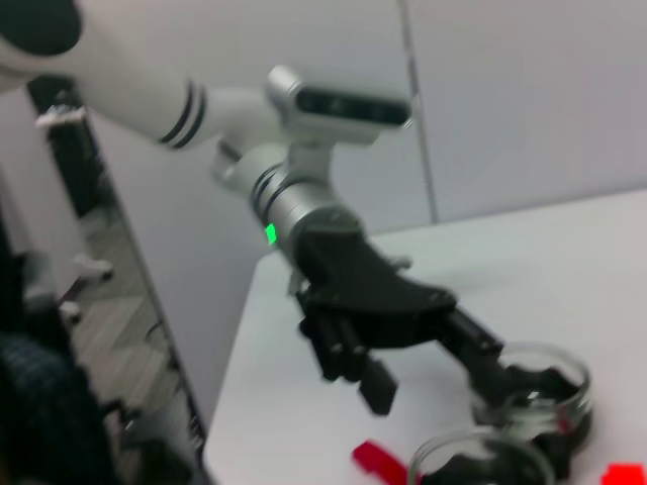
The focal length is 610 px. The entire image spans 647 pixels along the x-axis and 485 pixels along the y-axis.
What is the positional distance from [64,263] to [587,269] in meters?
2.55

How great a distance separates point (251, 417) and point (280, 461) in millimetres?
61

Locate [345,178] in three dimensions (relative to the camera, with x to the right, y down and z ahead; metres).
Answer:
(0.020, -0.088, 0.789)

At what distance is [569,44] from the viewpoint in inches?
28.45

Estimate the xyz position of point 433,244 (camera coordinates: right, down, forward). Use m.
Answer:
(0.121, -0.002, 0.715)

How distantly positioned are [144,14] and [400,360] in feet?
1.66

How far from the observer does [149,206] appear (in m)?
0.83

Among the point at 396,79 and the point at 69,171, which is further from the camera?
the point at 69,171

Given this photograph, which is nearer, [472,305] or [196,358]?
[472,305]

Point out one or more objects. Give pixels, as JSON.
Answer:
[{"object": "cup", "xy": [531, 380]}]

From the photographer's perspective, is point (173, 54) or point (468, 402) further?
point (173, 54)

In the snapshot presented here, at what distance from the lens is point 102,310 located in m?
2.60

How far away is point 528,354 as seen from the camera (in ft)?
1.58

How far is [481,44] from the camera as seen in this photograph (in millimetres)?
722

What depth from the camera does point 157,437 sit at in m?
1.53

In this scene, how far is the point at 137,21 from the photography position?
28.60 inches

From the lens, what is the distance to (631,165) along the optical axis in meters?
0.78

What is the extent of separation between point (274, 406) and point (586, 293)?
292 mm
